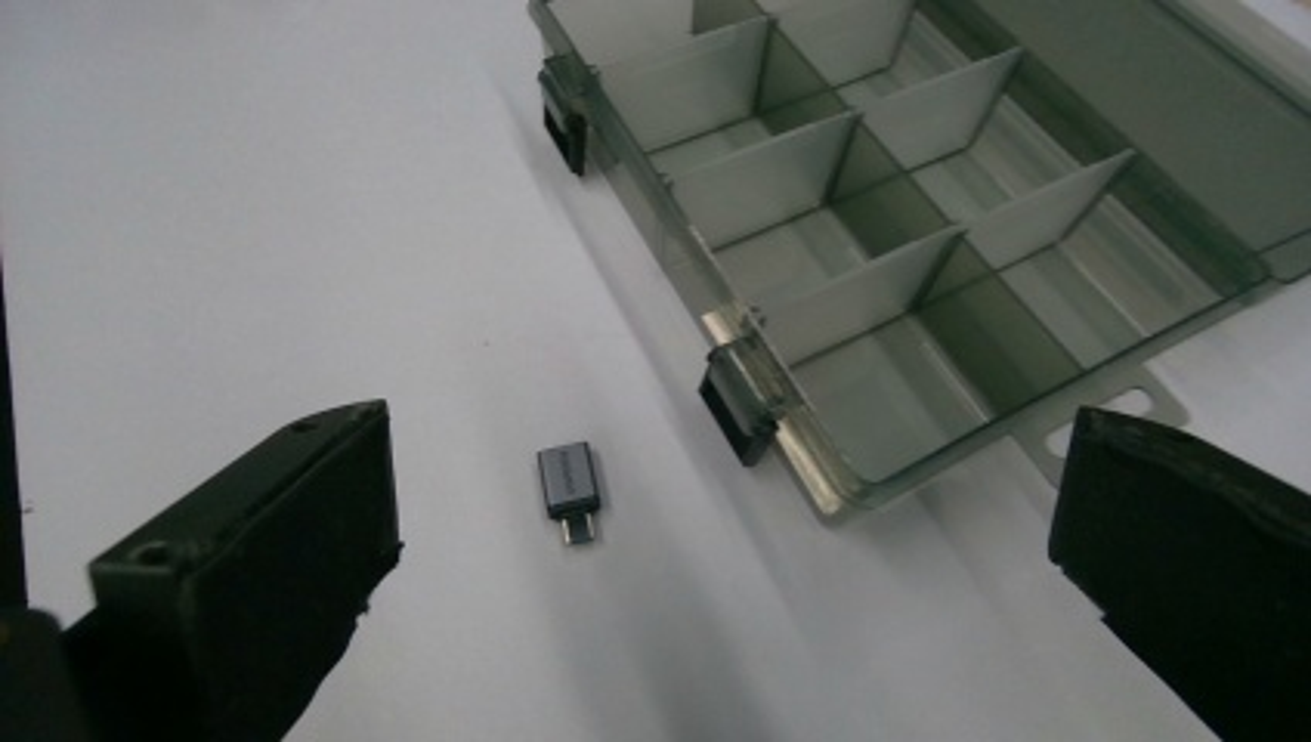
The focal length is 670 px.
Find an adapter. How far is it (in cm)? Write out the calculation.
Location: (570, 490)
Endpoints: (562, 445), (581, 542)
Apparent size = sqrt((581 - 562)^2 + (542 - 445)^2) = 99 px
Physical size ≈ 2.6 cm
Distance from the camera = focal length * physical size / apparent size = 670 * 2.6 / 99 = 17.6 cm
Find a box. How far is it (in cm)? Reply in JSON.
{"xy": [898, 217], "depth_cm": 19.8}
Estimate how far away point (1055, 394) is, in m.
0.155
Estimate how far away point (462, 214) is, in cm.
23.2
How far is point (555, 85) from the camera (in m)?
0.216
